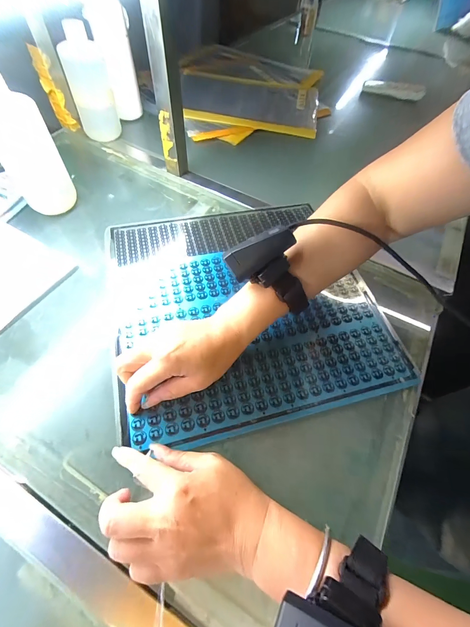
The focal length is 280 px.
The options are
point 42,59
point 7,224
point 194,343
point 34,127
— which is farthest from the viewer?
point 42,59

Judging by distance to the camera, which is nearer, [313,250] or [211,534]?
[211,534]

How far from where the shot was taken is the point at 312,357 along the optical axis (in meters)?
0.35

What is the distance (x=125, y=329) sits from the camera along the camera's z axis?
0.35 meters

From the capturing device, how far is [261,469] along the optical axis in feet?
0.96

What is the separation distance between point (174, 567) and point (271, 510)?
8.5cm

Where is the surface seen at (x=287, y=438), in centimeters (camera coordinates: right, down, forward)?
(5.9, 13.9, 31.3)

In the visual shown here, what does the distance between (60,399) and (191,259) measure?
0.800 feet

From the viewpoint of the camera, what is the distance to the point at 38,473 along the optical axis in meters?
0.27

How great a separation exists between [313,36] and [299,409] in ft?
4.60

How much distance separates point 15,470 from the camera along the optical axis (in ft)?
0.89

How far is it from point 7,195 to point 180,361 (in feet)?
1.36

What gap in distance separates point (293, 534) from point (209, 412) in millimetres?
133

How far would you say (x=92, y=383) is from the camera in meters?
0.33

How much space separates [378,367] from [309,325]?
96 mm

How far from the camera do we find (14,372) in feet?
1.05

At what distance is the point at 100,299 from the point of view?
1.237 feet

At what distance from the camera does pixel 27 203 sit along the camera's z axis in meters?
0.43

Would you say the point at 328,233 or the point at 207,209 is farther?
the point at 207,209

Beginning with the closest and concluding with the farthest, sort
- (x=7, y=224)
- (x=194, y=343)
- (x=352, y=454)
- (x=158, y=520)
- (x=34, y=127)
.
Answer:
(x=158, y=520) → (x=194, y=343) → (x=352, y=454) → (x=34, y=127) → (x=7, y=224)

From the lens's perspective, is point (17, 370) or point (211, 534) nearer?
point (211, 534)

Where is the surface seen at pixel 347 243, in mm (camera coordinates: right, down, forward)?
(116, -72, 290)

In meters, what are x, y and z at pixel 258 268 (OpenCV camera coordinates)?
(0.023, -0.044, 0.273)
